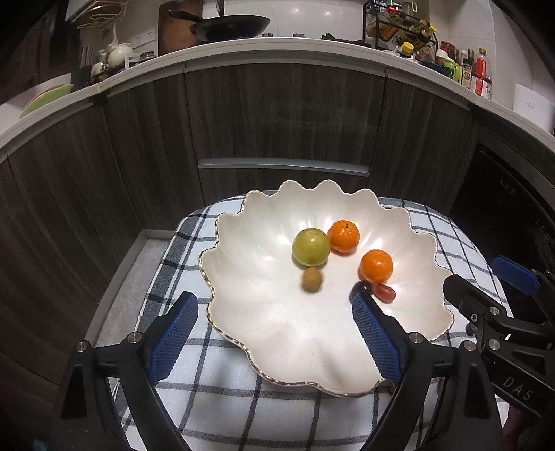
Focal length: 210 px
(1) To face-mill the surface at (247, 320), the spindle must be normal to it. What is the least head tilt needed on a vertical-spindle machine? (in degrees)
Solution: Approximately 51°.
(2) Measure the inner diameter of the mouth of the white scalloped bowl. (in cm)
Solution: Approximately 27.3 centimetres.
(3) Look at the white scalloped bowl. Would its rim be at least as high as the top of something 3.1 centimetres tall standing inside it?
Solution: Yep.
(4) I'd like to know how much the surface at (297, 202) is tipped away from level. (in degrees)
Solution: Approximately 53°.
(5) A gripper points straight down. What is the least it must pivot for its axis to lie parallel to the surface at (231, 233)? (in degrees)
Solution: Approximately 32°.
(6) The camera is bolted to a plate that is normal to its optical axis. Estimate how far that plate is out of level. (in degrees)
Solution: Approximately 48°.
